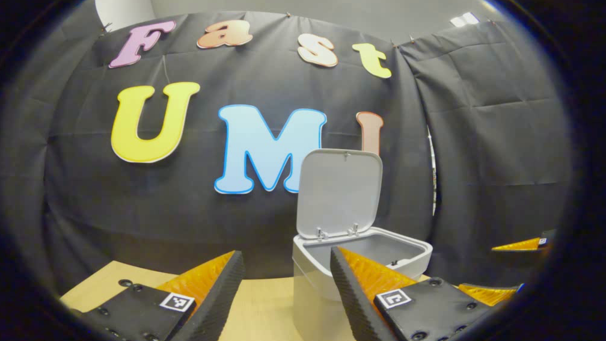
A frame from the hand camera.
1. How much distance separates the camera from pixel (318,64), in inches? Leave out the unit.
30
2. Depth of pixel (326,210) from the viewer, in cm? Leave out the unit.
41
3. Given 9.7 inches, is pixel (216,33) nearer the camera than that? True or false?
false
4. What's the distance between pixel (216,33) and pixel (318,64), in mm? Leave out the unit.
507
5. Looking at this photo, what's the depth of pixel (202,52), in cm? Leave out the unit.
56
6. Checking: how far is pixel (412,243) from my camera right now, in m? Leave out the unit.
0.29
